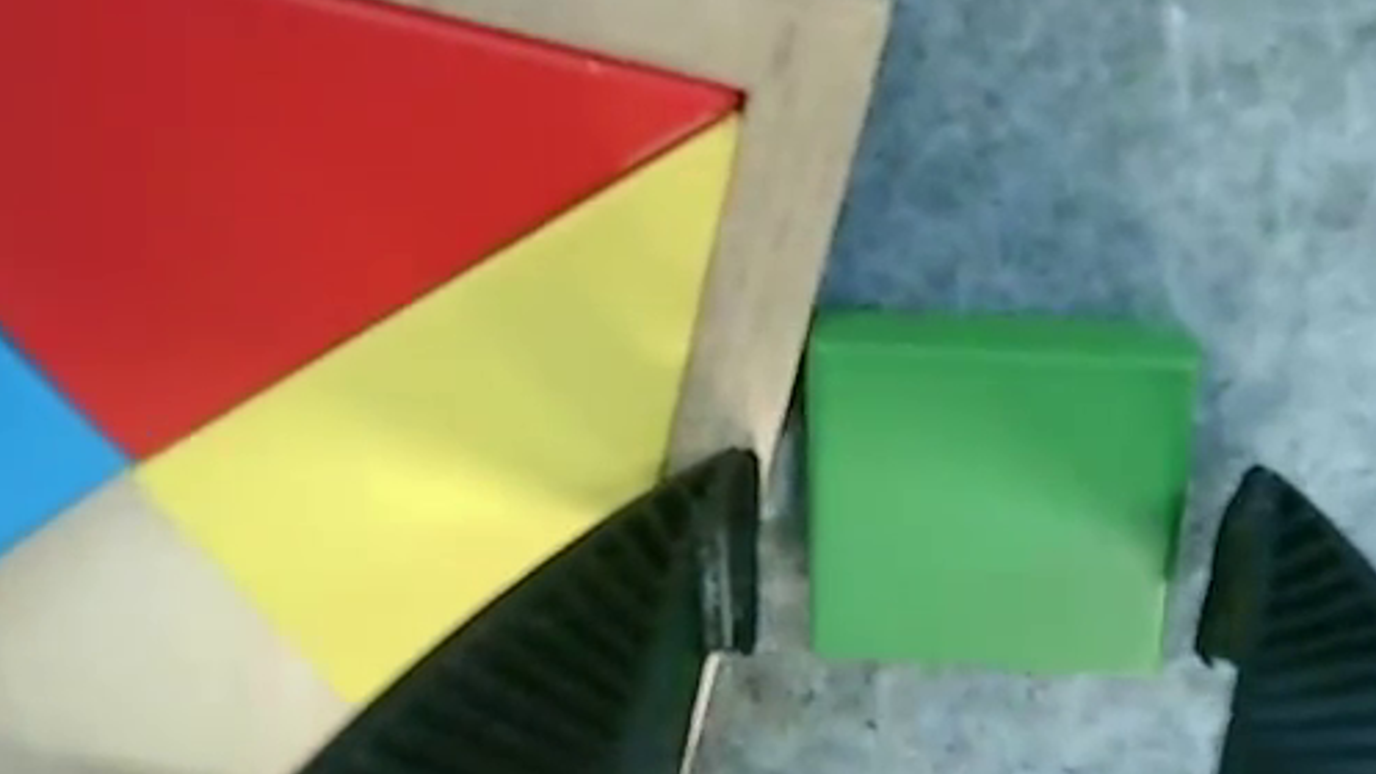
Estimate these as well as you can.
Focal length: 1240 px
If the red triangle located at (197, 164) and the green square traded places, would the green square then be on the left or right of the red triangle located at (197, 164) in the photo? Left
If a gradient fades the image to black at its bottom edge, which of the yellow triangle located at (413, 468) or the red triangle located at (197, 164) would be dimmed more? The yellow triangle
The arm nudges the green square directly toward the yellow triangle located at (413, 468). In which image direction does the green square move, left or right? Left
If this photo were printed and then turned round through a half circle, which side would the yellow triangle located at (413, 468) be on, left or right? Right
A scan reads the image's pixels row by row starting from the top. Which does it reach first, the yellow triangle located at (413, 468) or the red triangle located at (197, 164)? The red triangle
